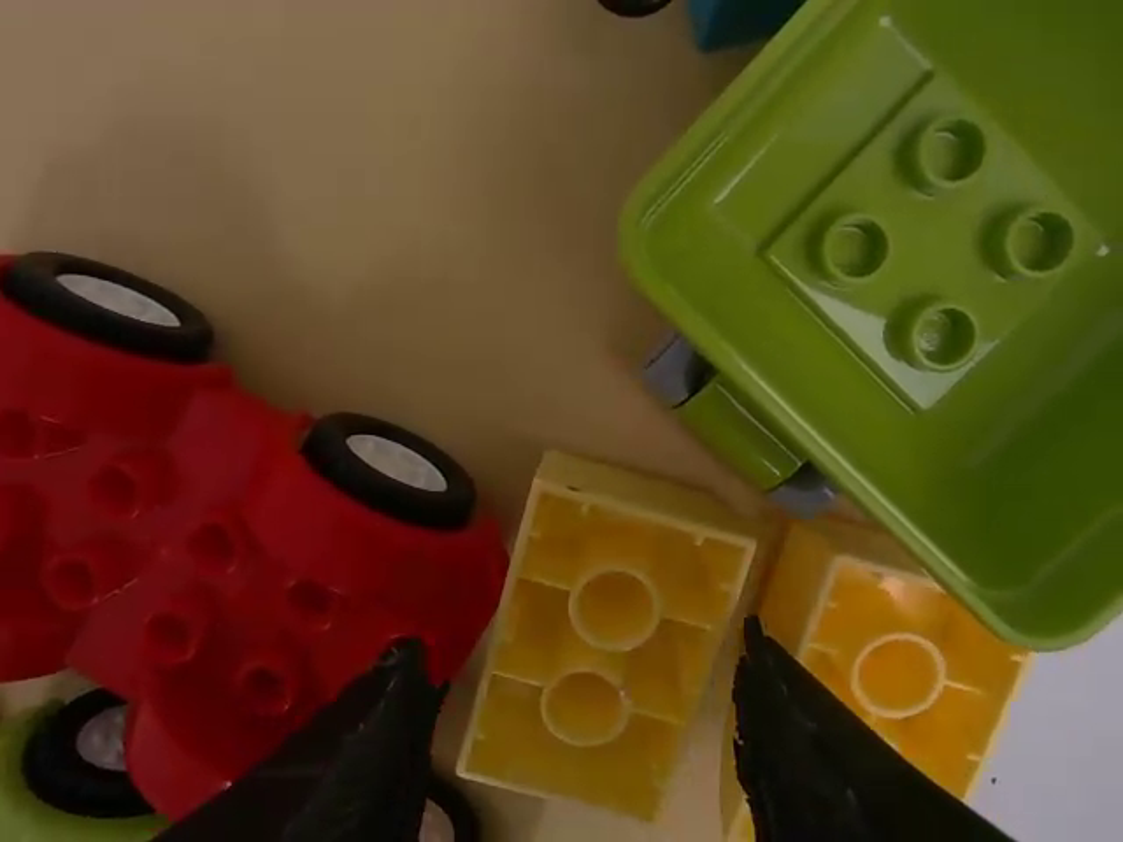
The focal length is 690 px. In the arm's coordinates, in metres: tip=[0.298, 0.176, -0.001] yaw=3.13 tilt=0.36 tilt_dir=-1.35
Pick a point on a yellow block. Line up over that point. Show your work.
Yellow block: at (615, 614)
Spot straight below the gripper: (581, 667)
Error right in the image ~ 0.004 m
Error up in the image ~ 0.007 m
Image right, in the arm's axes = (cos(yaw), sin(yaw)) = (cos(3.13), sin(3.13)) = (-1.000, 0.012)
Image up, in the arm's axes = (-sin(yaw), cos(yaw)) = (-0.012, -1.000)
Move = error right * image right + error up * image up = 0.004 * (-1.000, 0.012) + 0.007 * (-0.012, -1.000) = (-0.004, -0.007) m
Target = tip + move = (0.298, 0.176) + (-0.004, -0.007) = (0.294, 0.169) m
Length of the move = sqrt((-0.004)**2 + (-0.007)**2) = 0.008 m
Lined up to begin with (within 0.02 m)? 0.008 < 0.02, so yes
